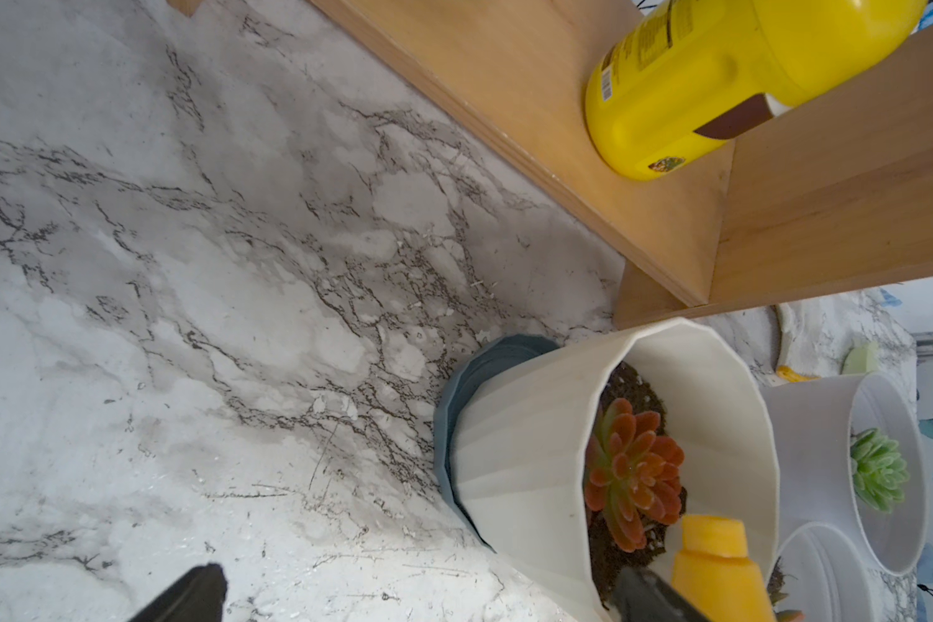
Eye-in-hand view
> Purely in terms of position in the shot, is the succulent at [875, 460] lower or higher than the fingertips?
higher
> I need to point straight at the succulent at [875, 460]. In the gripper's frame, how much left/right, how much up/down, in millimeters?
right 324 mm; down 109 mm
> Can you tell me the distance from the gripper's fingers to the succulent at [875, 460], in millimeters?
381 mm
